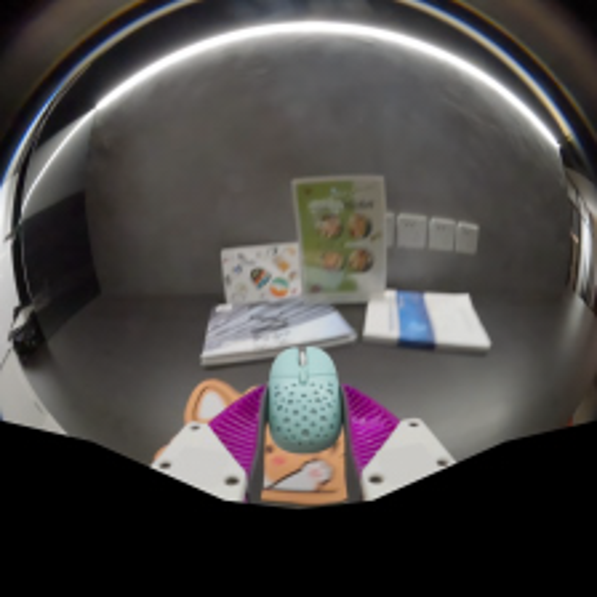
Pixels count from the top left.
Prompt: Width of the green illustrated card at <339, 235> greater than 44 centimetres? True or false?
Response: False

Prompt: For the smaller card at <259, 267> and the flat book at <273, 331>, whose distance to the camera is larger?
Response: Probably the smaller card.

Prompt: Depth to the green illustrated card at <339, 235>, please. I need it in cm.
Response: Estimated at 53.2 centimetres.

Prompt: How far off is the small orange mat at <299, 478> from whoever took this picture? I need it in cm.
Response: That's 21.0 centimetres.

